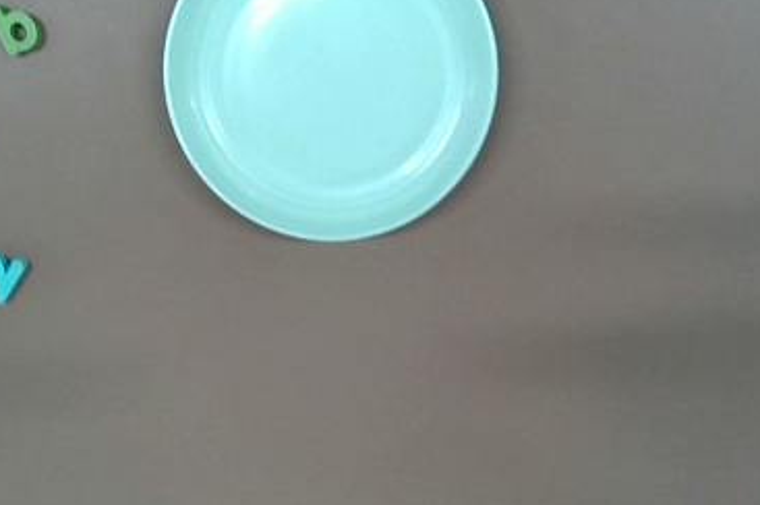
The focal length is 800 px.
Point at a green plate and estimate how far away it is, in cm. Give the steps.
Location: (332, 71)
Endpoints: (164, 71), (498, 71)
Size in pixels = 498 − 164 = 334 px
True size ≈ 19.9 cm
Depth = focal length × true size ÷ size in pixels = 800 × 19.9 ÷ 334 = 47.7 cm
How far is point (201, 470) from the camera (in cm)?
57.1
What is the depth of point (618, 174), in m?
0.506
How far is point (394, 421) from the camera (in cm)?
55.4
